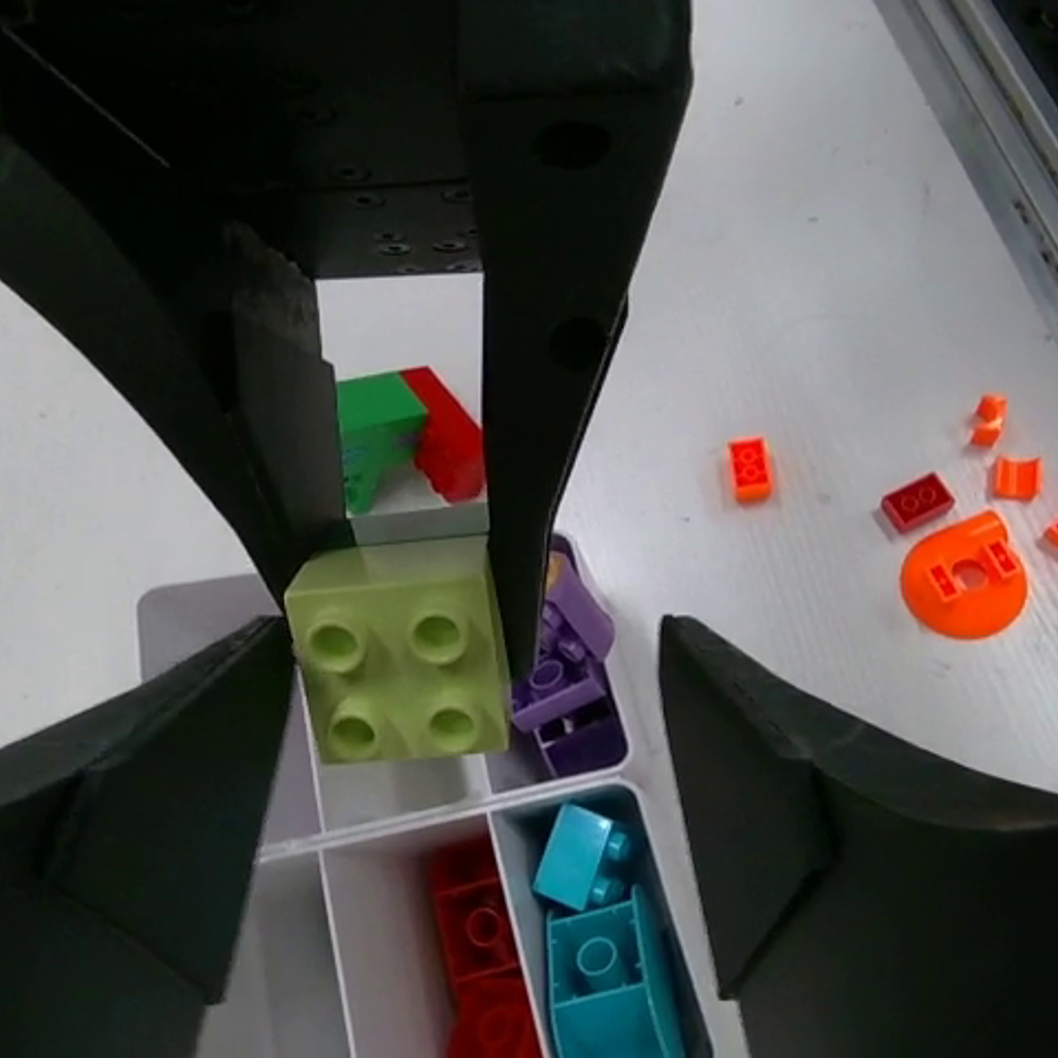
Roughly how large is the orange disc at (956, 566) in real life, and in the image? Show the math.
Real size ≈ 4.6 cm
Endpoints: (940, 529), (987, 636)
Apparent size = √((987 - 940)² + (636 - 529)²) = 117 px
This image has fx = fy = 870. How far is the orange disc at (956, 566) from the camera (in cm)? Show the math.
Depth = focal length × real size / apparent size = 870 × 4.6 / 117 = 34.2 cm
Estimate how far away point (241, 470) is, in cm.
13.0
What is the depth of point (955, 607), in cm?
34.5
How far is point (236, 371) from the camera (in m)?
0.123
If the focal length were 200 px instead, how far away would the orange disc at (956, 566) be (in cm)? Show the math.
Depth = focal length × real size / apparent size = 200 × 4.6 / 117 = 7.9 cm
